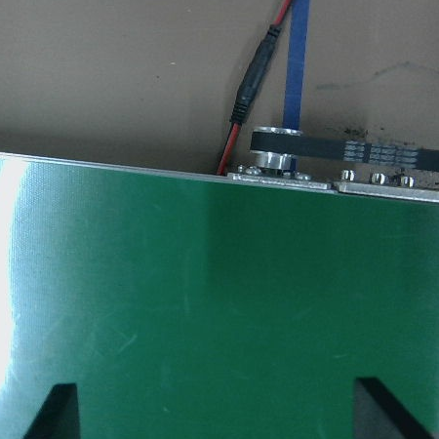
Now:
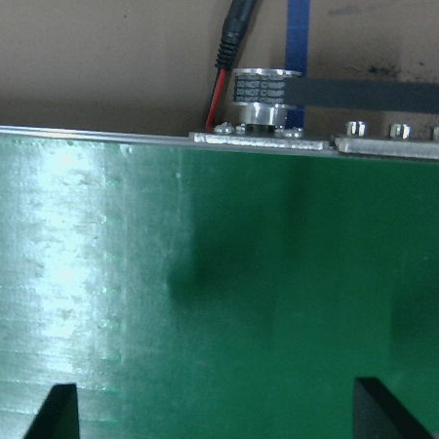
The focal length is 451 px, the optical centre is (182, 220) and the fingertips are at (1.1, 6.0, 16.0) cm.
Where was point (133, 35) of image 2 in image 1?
[162, 92]
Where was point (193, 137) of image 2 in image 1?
[232, 176]
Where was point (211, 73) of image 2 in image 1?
[225, 126]
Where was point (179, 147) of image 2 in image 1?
[213, 182]
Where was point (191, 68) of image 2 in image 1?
[208, 121]
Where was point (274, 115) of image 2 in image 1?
[282, 162]
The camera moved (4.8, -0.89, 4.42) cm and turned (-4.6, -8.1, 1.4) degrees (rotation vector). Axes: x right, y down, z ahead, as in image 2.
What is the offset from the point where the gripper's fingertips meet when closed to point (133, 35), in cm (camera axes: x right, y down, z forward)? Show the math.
Same point in image 1: (162, 92)
Lens distortion: small
Without the rotation = (162, 92) rotated by (4.6, 8.1, -1.4) degrees = (223, 51)
Disparity in x = 223 - 133 = 90 px
Pixels from centre = 223 - 182 = 41 px
Depth = (focal length * move right - pixels from centre * move ahead) / disparity = (451 * 4.8 - 41 * 4.42) / 90 = (2164.8 - 181.22) / 90 = 1983.58 / 90 = 22.0 cm
Right of the camera = (x - centre x) * depth / focal length = (133 - 182) * 22.0 / 451 = -2.4 cm
Down from the camera = (y - centre y) * depth / focal length = (35 - 220) * 22.0 / 451 = -9.0 cm
Offset = (right, down, depth) - fingertips = (-2.4, -9.0, 22.0) - (1.1, 6.0, 16.0) = (-3.5, -15.0, 6.0) cm
If I closed now, would that point be between the fingertips? no
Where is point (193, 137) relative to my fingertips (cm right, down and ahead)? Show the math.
Same point in image 1: (232, 176)
Lens distortion: small
Without the rotation = (232, 176) rotated by (4.6, 8.1, -1.4) degrees = (297, 135)
Disparity in x = 297 - 193 = 104 px
Pixels from centre = 297 - 182 = 115 px
Depth = (focal length * move right - pixels from centre * move ahead) / disparity = (451 * 4.8 - 115 * 4.42) / 104 = (2164.8 - 508.3) / 104 = 1656.5 / 104 = 15.9 cm
Right of the camera = (x - centre x) * depth / focal length = (193 - 182) * 15.9 / 451 = 0.4 cm
Down from the camera = (y - centre y) * depth / focal length = (137 - 220) * 15.9 / 451 = -2.9 cm
Offset = (right, down, depth) - fingertips = (0.4, -2.9, 15.9) - (1.1, 6.0, 16.0) = (-0.7, -8.9, -0.1) cm
If I closed now, would that point be between the fingertips? no
